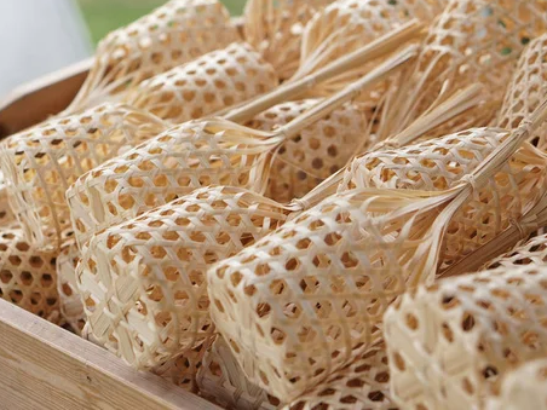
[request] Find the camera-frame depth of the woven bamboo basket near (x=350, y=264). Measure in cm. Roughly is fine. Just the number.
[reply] 99
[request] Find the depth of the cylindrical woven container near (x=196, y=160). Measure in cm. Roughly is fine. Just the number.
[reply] 111
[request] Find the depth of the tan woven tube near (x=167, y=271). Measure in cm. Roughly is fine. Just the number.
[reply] 101
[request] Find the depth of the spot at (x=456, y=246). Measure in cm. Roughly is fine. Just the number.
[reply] 106
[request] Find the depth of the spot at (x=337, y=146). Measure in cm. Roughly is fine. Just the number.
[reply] 124
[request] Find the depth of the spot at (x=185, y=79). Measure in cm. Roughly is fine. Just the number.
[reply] 127
